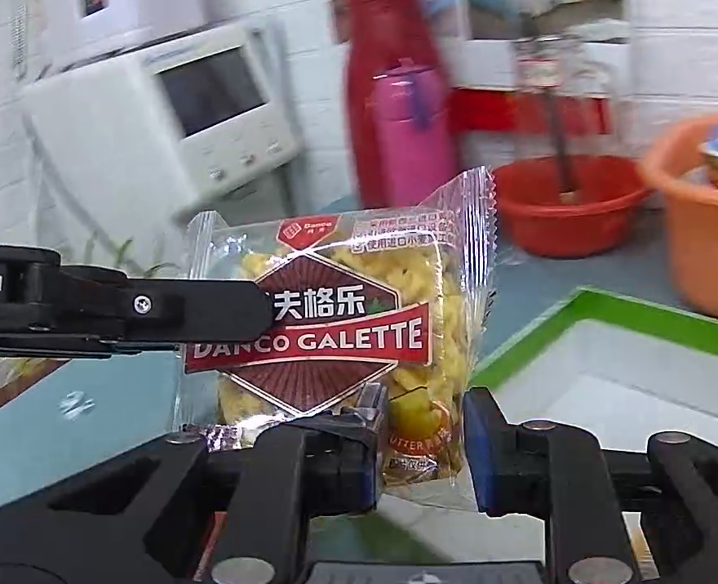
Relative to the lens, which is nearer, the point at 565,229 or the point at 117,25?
the point at 565,229

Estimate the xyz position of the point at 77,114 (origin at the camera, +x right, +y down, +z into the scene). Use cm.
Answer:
(-42.9, -25.5, 81.8)

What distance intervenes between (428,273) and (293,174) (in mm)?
807

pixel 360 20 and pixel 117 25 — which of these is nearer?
pixel 360 20

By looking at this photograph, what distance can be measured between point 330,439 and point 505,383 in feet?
0.845

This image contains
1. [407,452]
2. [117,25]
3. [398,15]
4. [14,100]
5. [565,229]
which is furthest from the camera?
[14,100]

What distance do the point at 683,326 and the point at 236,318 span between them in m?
0.278

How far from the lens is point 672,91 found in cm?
55.1

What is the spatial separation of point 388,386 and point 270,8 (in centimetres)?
80.6

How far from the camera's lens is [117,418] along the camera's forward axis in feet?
1.524

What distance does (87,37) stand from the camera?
0.763 metres

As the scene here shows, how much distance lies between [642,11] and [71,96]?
77.9 centimetres

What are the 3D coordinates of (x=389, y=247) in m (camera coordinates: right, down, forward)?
(0.008, -0.012, 0.157)

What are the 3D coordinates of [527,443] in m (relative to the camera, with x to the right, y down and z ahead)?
(0.026, 0.025, 0.093)

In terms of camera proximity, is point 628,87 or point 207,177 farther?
point 207,177

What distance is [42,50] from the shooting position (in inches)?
37.79

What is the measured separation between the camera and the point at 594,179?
0.597m

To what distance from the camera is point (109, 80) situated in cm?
73.2

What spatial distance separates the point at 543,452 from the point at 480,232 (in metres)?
0.080

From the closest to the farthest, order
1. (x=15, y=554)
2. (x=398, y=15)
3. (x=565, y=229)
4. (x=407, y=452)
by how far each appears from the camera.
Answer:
(x=15, y=554)
(x=407, y=452)
(x=565, y=229)
(x=398, y=15)

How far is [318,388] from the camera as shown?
144mm

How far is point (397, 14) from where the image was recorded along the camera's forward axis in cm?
58.3

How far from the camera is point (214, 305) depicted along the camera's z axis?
0.474ft
